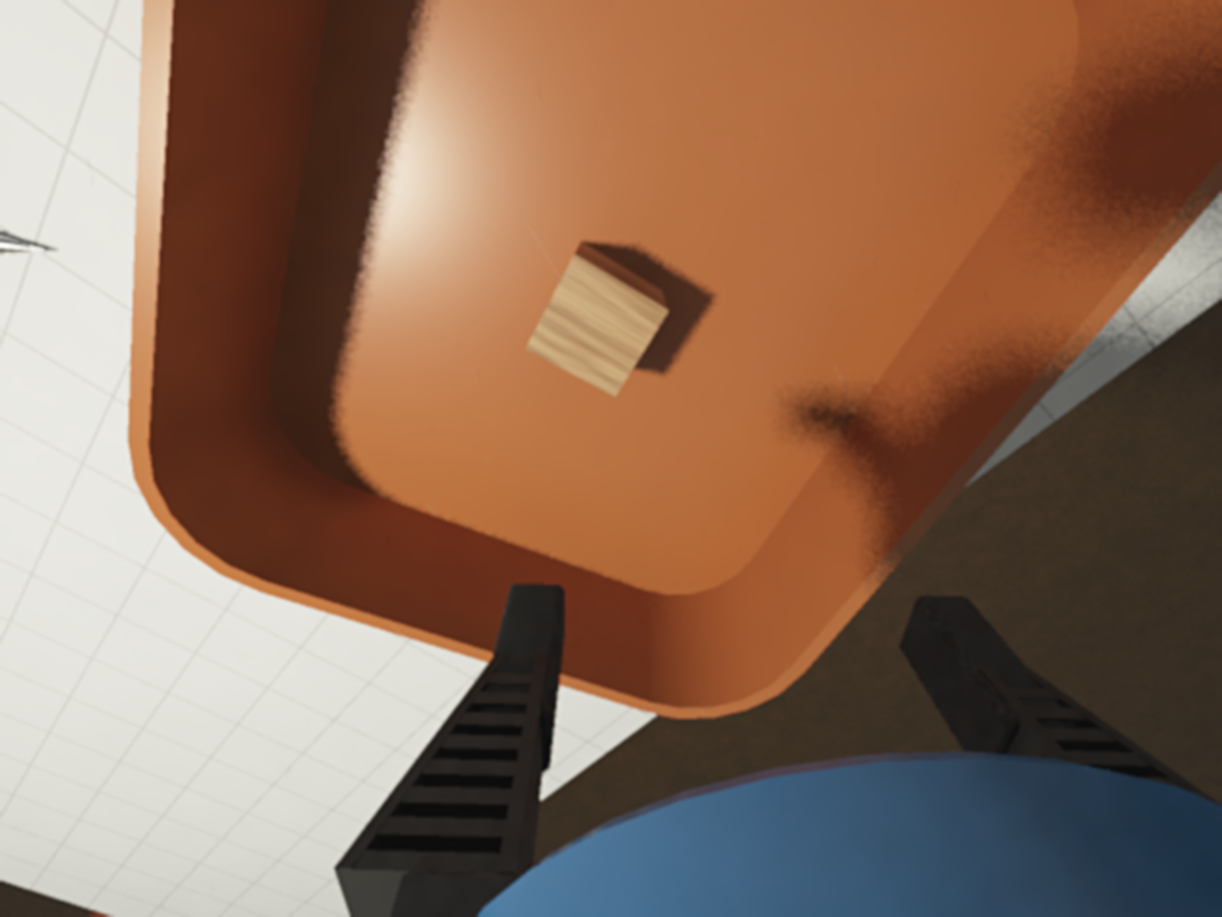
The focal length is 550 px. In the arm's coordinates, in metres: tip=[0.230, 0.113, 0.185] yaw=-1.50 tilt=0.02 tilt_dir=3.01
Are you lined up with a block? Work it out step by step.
Block: at (598, 319)
Spot straight below the gripper: (671, 372)
Offset right in the picture ≈ -0.030 m
Offset up in the picture ≈ 0.029 m
Picture right, in the arm's axes = (cos(yaw), sin(yaw)) = (cos(-1.50), sin(-1.50)) = (0.071, -0.997)
Picture up, in the arm's axes = (-sin(yaw), cos(yaw)) = (0.997, 0.071)
Move = offset right * picture right + offset up * picture up = -0.030 * (0.071, -0.997) + 0.029 * (0.997, 0.071) = (0.027, 0.032) m
New position = tip + move = (0.230, 0.113) + (0.027, 0.032) = (0.257, 0.145) m
Distance to move = sqrt(0.027^2 + 0.032^2) = 0.042 m
Lined up (within 0.02 m)? 0.042 >= 0.02, so no
